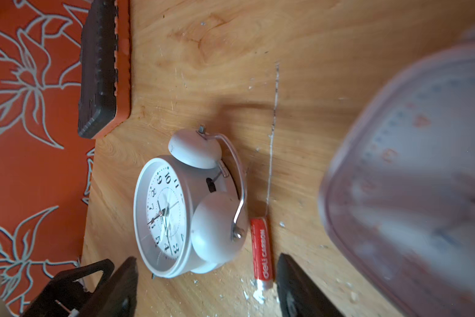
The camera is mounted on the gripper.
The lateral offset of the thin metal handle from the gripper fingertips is 2 cm right.
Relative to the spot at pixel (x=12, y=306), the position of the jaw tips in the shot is higher.
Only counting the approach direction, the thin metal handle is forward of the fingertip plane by 4 cm.
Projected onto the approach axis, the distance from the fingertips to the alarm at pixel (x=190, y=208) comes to 6 cm.
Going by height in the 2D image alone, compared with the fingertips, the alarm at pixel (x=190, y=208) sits higher.
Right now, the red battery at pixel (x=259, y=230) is 7 cm from the gripper tips.
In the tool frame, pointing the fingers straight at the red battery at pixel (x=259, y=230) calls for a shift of 4 cm right and 3 cm down.
